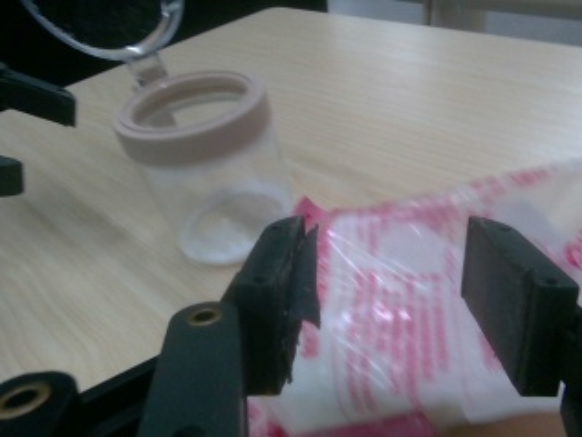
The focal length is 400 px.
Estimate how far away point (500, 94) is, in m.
0.377
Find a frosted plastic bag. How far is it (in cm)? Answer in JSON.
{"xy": [396, 361], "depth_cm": 13.3}
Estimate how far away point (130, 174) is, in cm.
32.9
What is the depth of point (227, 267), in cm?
24.1
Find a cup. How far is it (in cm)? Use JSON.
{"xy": [194, 127], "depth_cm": 18.2}
